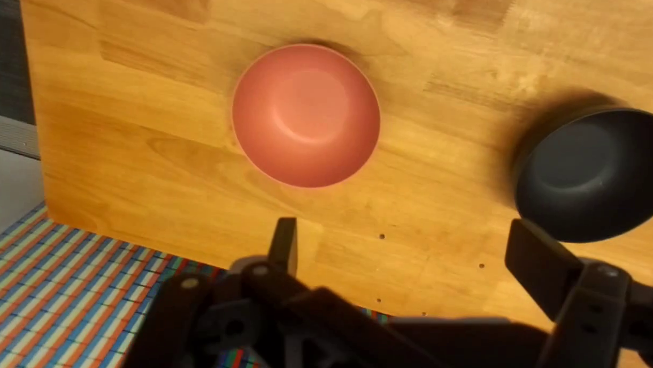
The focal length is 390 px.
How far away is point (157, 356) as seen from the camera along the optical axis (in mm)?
81

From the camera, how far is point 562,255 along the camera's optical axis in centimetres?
12.5

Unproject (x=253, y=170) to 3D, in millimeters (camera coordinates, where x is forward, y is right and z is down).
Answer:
(554, -103, -19)

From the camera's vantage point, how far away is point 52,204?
628mm

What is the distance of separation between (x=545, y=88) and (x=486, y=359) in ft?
1.507

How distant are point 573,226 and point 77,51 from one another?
67.0 cm

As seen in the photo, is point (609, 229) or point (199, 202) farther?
point (199, 202)

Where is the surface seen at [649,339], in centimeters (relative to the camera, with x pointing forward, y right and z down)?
(11.2, 9.3, 4.5)

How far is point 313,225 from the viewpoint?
1.931 ft

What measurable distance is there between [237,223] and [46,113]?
0.302 metres

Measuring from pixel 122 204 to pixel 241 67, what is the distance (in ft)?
0.996

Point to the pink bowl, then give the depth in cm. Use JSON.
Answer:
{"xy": [307, 115], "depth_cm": 50.5}

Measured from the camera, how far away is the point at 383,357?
0.073 m

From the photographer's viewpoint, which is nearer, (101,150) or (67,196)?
(101,150)

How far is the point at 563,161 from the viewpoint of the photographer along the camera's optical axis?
0.498m

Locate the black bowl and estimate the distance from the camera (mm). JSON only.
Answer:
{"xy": [594, 174], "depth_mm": 503}

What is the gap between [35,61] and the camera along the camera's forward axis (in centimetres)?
51.4

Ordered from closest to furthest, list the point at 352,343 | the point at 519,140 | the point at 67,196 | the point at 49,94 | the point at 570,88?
the point at 352,343 → the point at 570,88 → the point at 519,140 → the point at 49,94 → the point at 67,196

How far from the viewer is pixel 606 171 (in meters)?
0.497
